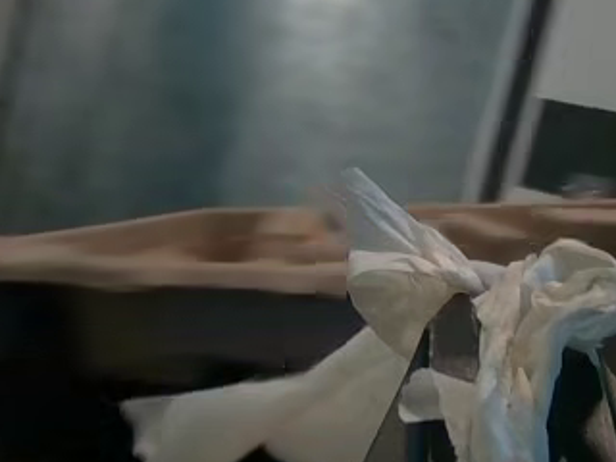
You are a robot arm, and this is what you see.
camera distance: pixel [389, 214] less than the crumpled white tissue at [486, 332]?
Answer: Nope
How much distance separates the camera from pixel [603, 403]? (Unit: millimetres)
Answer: 74 mm from the camera.
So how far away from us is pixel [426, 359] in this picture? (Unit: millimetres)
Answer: Somewhere near 83 mm.
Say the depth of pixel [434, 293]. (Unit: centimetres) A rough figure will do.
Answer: Its depth is about 10 cm.
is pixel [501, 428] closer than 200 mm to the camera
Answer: Yep
